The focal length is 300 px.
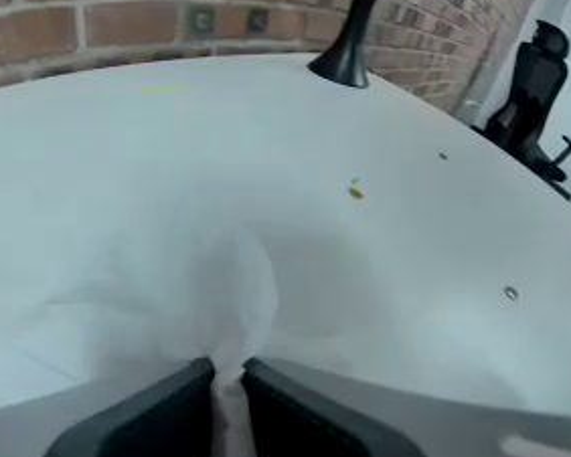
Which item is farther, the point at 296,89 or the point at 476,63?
the point at 476,63

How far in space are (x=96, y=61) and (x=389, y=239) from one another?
34.4 centimetres

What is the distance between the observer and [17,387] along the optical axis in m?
0.089

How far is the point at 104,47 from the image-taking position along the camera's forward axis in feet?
0.871

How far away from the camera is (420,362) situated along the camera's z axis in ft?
0.488

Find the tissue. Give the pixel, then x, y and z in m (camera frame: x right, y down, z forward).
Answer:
(175, 286), at (-0.050, 0.027, 0.133)

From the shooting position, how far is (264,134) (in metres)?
0.254

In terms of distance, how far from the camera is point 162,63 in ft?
1.040

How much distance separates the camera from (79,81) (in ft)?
0.794

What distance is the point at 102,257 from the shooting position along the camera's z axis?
131 millimetres

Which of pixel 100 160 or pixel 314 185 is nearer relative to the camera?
pixel 100 160

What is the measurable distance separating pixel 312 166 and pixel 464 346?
6.26 inches

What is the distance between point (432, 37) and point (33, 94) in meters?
1.125

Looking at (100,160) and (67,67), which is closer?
(100,160)

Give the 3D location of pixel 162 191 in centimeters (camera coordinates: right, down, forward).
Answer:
(-7.4, -2.3, 17.5)

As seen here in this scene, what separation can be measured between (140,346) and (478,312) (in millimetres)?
195

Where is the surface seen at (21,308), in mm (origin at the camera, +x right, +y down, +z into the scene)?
(-112, 38, 100)

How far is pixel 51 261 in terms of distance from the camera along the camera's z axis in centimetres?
11.9
